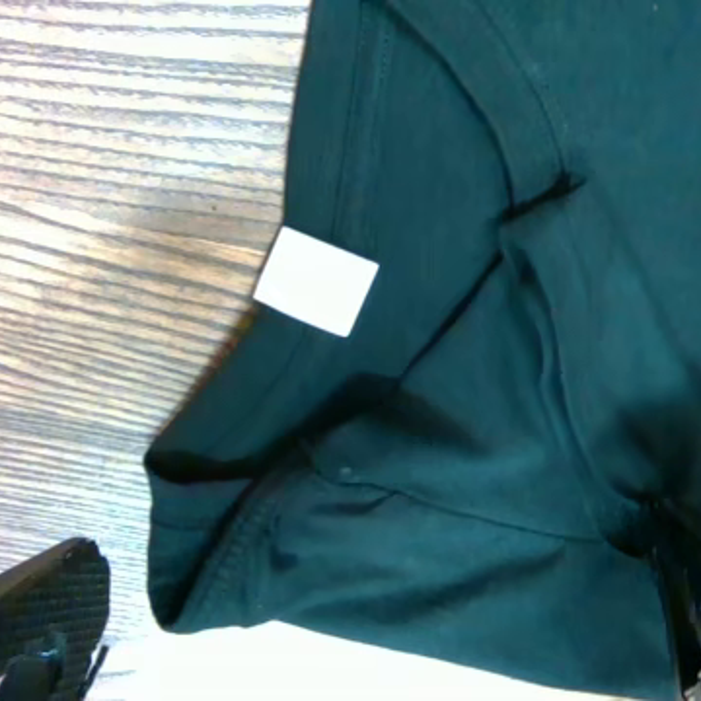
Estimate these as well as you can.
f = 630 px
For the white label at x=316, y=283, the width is 4cm.
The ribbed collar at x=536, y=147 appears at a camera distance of 21cm.
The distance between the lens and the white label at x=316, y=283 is 22cm.
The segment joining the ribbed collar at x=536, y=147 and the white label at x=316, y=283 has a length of 9cm.
